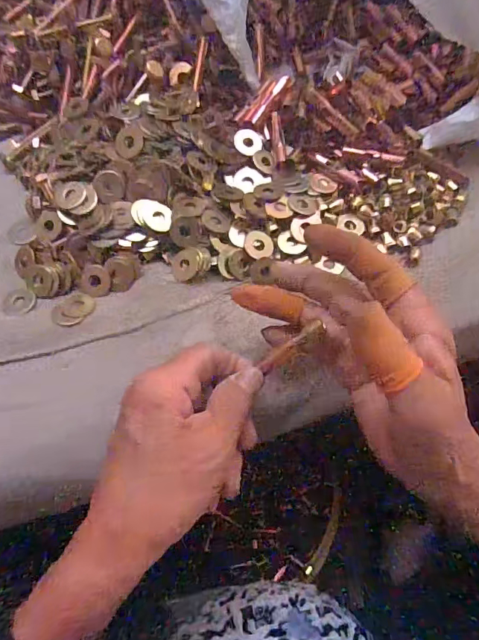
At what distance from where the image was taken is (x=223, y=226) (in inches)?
12.24

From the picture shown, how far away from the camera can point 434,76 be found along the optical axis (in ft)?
1.084

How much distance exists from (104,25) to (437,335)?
1.110 feet

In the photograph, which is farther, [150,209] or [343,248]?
[150,209]

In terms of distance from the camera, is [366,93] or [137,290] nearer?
[137,290]

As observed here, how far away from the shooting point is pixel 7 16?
1.276 ft

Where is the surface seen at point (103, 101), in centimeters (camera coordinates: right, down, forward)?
(-10.1, -16.4, 34.2)

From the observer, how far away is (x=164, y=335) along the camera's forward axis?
289 millimetres

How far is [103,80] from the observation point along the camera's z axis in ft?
1.127

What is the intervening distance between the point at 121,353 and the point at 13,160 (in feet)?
0.618

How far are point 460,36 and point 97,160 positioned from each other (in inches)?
10.15

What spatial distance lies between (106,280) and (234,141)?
13.9cm

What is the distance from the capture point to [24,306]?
11.75 inches

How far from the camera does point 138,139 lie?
0.313m

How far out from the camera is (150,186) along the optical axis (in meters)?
0.306

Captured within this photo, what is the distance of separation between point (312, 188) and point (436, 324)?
0.159 meters

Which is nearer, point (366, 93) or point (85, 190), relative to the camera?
point (85, 190)

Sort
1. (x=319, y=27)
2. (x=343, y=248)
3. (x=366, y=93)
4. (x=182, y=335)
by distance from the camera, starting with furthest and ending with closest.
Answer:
(x=319, y=27) > (x=366, y=93) > (x=182, y=335) > (x=343, y=248)

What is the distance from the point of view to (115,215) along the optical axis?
11.75 inches

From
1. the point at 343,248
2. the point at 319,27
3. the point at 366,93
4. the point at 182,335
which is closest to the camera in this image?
the point at 343,248

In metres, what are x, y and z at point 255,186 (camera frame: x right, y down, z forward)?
(0.012, -0.096, 0.322)

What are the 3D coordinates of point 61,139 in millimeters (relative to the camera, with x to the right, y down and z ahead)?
(-131, -133, 337)

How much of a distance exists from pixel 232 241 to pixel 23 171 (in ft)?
0.547
